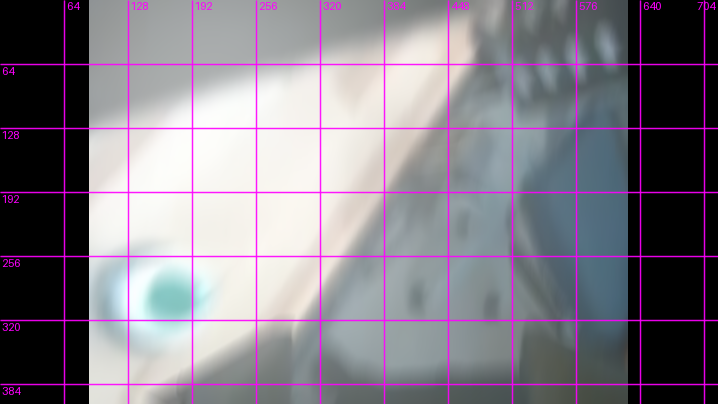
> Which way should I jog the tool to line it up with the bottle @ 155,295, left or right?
left
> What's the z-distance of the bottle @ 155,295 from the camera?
227 millimeters
